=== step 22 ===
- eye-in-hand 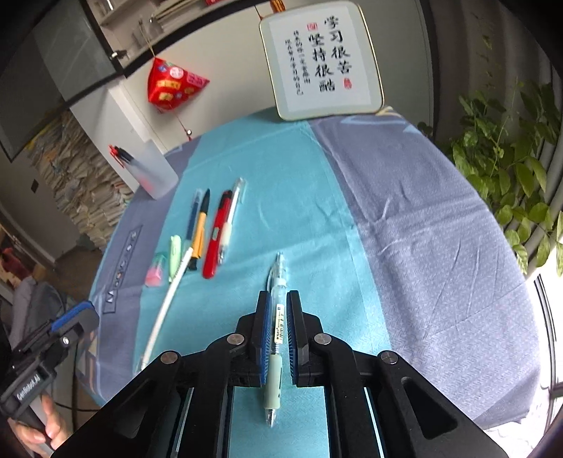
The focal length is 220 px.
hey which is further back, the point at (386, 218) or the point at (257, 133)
The point at (257, 133).
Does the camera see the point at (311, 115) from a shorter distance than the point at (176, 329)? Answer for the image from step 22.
No.
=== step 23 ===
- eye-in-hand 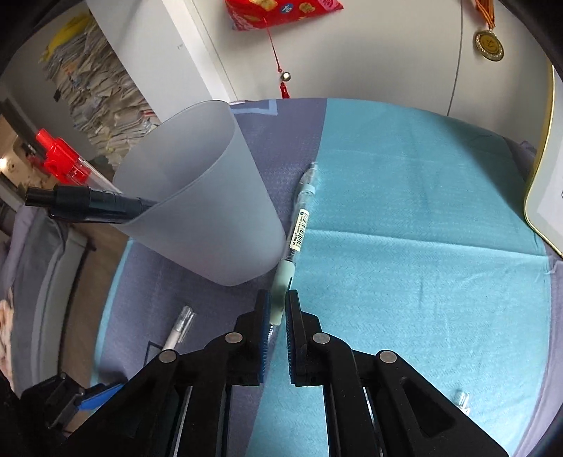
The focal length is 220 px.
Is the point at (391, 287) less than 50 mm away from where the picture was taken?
No.
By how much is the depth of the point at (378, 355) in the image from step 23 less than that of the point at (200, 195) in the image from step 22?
240 mm.
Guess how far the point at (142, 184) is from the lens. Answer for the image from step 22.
336 mm.
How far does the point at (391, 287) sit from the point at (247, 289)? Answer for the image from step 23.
94 mm.
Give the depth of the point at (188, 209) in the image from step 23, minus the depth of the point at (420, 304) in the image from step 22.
-58 mm.
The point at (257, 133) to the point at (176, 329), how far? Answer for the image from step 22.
344 mm.
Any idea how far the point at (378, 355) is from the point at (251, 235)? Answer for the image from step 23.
78 mm.
